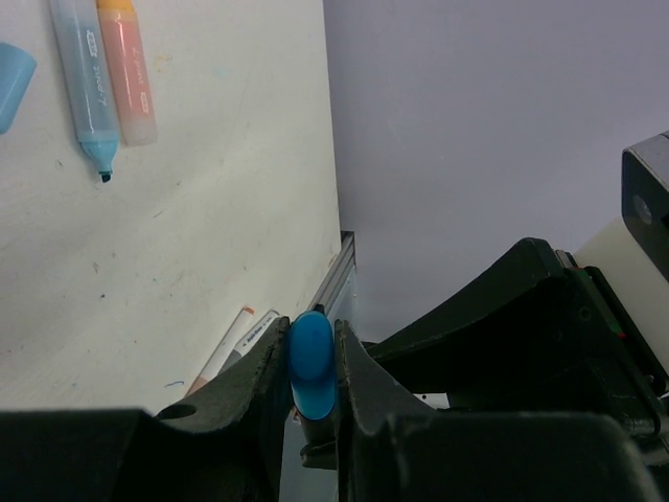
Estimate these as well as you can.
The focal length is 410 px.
Counting only the direction the gripper points, the orange highlighter barrel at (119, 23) is ahead of the jaw tips by 18.0 centimeters.
Relative to the end effector, the orange highlighter barrel falls on the left.
